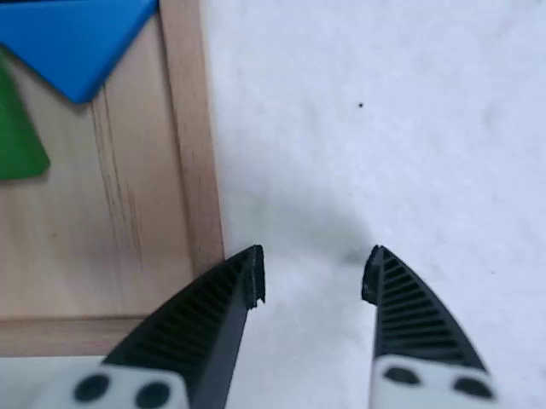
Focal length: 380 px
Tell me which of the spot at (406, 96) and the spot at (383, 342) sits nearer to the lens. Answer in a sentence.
Between the spot at (406, 96) and the spot at (383, 342), the one more in the foreground is the spot at (383, 342).
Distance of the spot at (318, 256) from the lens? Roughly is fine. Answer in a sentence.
Relative to the camera, the spot at (318, 256) sits at a depth of 0.13 meters.
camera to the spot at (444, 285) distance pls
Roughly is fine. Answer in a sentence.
The spot at (444, 285) is at a depth of 0.13 meters.
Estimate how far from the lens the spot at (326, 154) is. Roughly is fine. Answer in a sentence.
The distance between the lens and the spot at (326, 154) is 0.11 meters.
